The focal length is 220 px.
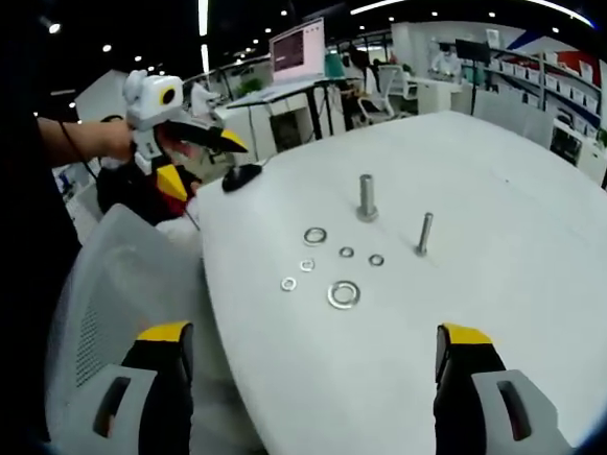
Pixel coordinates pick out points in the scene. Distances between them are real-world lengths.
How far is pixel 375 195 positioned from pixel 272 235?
0.185 metres

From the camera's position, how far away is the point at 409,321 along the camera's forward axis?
0.191m

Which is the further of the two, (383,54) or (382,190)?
(383,54)

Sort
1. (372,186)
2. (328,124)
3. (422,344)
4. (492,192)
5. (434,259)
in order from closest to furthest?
1. (422,344)
2. (434,259)
3. (372,186)
4. (492,192)
5. (328,124)

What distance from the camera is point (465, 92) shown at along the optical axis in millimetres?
2244

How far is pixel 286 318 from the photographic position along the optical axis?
0.225 metres

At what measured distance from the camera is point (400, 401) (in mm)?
133

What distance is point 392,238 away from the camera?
0.282 m

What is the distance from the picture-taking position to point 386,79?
77.89 inches

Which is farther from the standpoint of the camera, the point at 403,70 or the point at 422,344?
the point at 403,70

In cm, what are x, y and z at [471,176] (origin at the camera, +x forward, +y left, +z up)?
(35.8, -35.1, 10.8)

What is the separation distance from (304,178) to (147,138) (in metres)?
0.315

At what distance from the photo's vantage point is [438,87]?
206.5 cm

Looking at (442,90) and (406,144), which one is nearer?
(406,144)

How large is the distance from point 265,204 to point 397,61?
153.81 inches

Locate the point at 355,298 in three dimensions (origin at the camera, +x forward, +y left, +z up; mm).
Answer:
(226, -56, -77)

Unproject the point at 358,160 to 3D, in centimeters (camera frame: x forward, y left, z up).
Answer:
(48.5, -12.7, 15.6)

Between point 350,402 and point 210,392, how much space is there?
13.7cm

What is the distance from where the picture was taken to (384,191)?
370 millimetres

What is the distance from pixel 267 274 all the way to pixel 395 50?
410.0 centimetres

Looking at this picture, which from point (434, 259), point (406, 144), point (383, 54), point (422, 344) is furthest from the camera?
point (383, 54)

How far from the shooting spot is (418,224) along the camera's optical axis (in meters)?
0.290

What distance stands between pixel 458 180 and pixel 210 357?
500 millimetres
